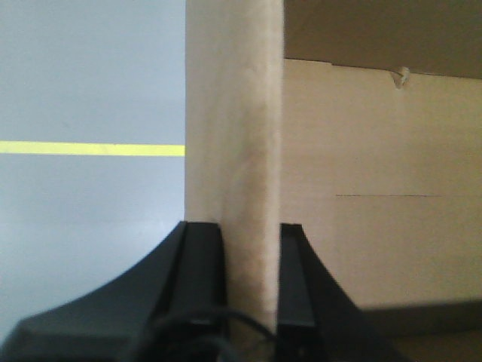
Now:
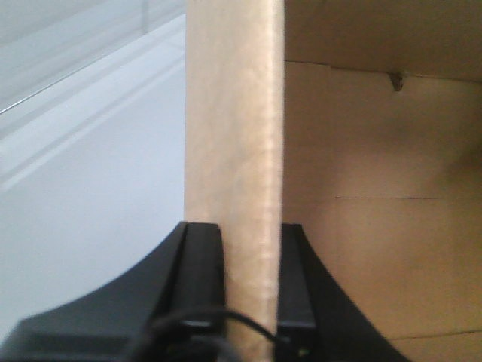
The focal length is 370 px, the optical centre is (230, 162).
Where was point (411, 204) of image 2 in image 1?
[410, 201]
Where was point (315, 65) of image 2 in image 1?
[314, 63]
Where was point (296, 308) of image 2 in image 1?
on the gripper
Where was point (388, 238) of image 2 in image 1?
[387, 235]
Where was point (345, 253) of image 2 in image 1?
[344, 249]
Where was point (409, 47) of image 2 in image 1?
[408, 44]
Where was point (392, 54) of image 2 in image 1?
[391, 51]
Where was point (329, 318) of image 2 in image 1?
on the gripper
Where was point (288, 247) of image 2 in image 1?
on the gripper
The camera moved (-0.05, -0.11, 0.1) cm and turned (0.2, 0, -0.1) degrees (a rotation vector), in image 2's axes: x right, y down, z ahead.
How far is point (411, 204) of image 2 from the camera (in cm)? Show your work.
Match in image 1: (410, 201)
Lens distortion: small
Corrected for the turn = (410, 201) rotated by (-0.2, 0, 0.1) degrees = (410, 203)
Disparity in x = 410 - 411 = -1 px, too small to triangulate
Depth by eye: about 36.7 cm
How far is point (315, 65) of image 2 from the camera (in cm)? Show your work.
Match in image 1: (314, 63)
Lens distortion: small
Corrected for the turn = (314, 63) rotated by (-0.2, 0, 0.1) degrees = (314, 65)
Disparity in x = 314 - 315 = -1 px, too small to triangulate
Depth by eye: about 35.0 cm
